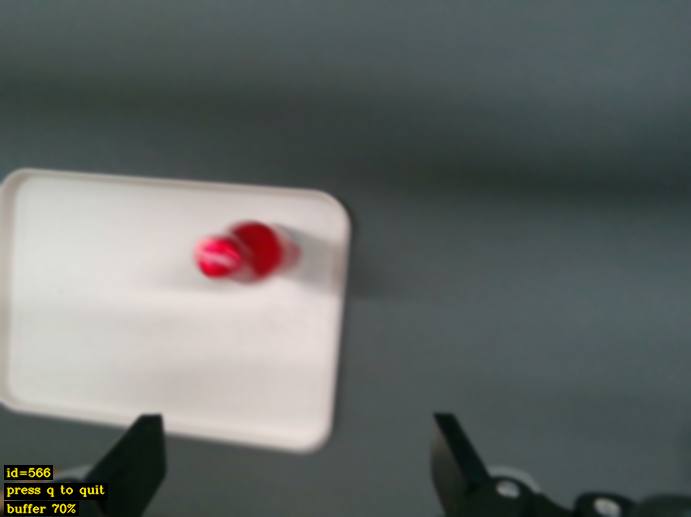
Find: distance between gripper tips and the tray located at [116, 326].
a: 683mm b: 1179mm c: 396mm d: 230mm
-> c
